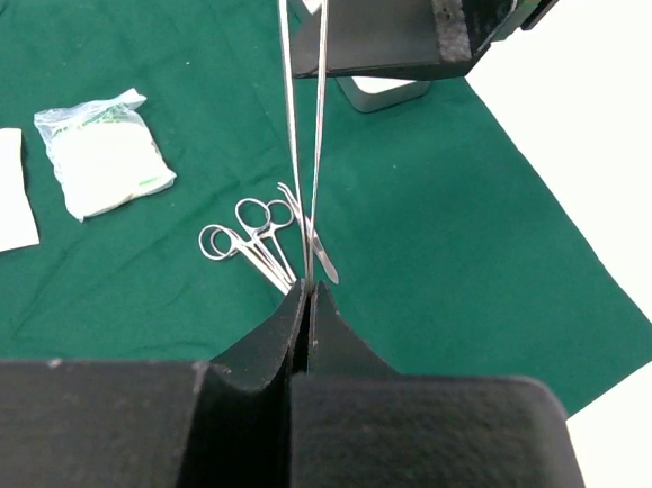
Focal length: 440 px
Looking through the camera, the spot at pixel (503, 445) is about 3.0 cm away.
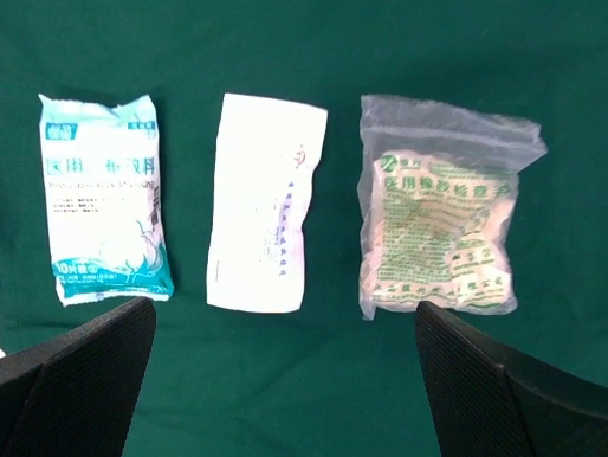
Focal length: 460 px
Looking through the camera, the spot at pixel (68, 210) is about 22.5 cm away.
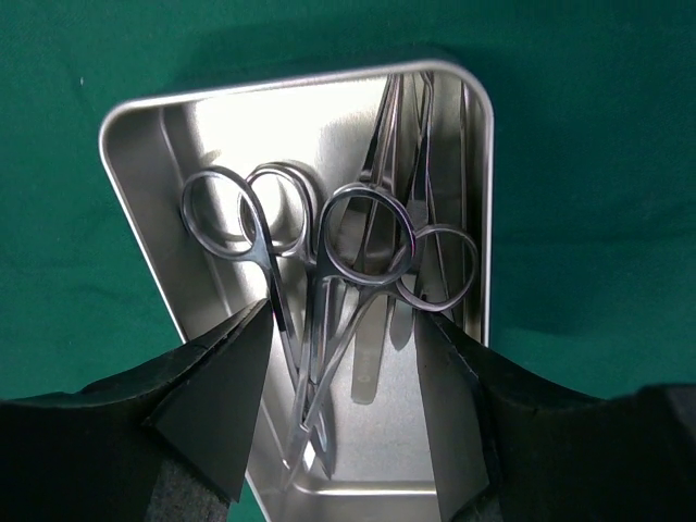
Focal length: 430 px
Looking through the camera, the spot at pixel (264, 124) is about 11.9 cm away.
